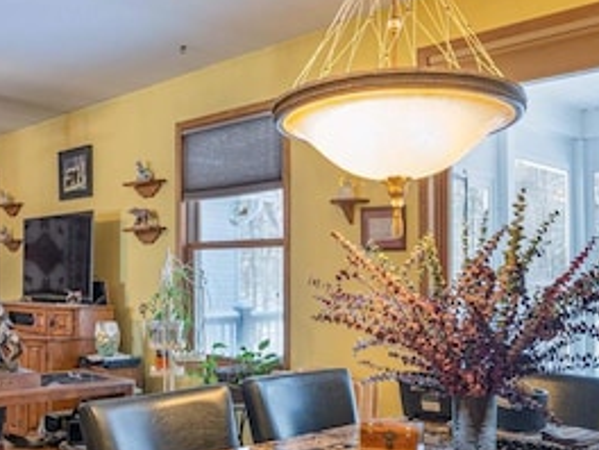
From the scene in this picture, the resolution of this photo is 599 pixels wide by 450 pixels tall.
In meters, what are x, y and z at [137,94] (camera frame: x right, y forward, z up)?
(-1.31, 5.62, 1.02)

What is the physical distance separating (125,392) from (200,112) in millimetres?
2638

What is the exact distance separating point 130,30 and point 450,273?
2373mm

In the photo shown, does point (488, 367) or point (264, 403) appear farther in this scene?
point (264, 403)

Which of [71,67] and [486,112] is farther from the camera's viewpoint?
[71,67]

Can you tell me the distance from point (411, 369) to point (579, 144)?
2016 mm

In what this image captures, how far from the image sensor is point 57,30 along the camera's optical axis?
13.9 feet

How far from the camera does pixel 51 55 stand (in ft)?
15.4

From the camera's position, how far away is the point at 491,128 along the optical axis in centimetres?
181

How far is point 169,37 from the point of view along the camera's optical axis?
174 inches

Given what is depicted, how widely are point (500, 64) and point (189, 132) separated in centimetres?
234

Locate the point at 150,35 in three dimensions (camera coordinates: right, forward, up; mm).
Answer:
(-931, 4379, 1147)

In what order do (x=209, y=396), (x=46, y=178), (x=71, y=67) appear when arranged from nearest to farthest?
1. (x=209, y=396)
2. (x=71, y=67)
3. (x=46, y=178)

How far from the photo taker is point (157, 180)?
5306mm

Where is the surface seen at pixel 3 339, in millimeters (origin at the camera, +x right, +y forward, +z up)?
(-1169, 2608, -452)

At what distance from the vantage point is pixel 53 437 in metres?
2.68

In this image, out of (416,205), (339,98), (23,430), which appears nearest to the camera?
(339,98)

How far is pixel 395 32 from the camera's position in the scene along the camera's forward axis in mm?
1961

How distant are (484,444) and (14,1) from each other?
336cm

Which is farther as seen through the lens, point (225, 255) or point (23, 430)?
point (225, 255)

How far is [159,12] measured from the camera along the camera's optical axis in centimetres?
401

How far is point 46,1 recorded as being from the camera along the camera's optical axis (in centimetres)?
382

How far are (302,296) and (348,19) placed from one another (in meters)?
1.63
